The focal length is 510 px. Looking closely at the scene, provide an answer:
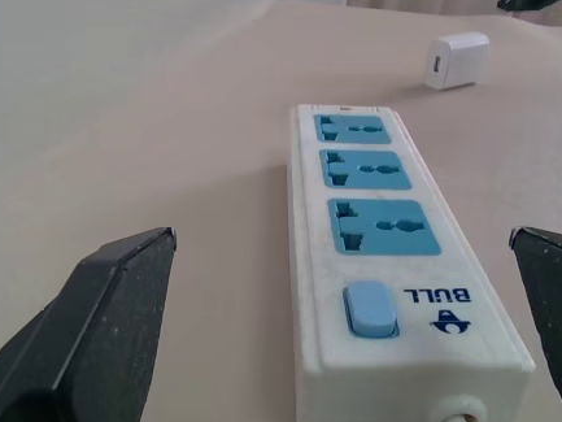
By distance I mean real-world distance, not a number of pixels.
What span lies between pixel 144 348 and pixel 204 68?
1.180 ft

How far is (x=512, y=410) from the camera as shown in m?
0.127

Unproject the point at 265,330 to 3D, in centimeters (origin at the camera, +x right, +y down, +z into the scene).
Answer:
(-0.5, 4.0, 17.2)

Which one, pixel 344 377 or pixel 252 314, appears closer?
pixel 344 377

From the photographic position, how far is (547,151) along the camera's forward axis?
30.1 centimetres

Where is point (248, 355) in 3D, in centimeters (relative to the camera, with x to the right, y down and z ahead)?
(-1.0, 4.6, 16.2)

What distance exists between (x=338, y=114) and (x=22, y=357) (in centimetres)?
20.5

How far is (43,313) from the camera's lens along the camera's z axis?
0.068m

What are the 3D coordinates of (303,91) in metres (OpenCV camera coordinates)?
(0.016, -0.088, 0.375)

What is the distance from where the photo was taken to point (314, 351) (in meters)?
0.122

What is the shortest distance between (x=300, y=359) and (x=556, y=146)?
0.849ft

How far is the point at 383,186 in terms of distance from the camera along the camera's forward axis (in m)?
0.191

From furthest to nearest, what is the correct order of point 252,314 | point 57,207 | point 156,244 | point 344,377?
point 57,207 > point 252,314 > point 344,377 > point 156,244

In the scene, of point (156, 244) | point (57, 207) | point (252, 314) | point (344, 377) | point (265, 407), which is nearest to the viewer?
point (156, 244)

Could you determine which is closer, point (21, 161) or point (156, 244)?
point (156, 244)

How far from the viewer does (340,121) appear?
0.241m

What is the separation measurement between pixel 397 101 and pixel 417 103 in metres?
0.014

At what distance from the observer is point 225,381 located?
0.502 feet

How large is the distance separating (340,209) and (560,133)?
22.3cm

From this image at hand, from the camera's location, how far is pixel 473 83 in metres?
0.402

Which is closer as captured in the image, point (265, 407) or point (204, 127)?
point (265, 407)

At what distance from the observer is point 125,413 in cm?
7.5
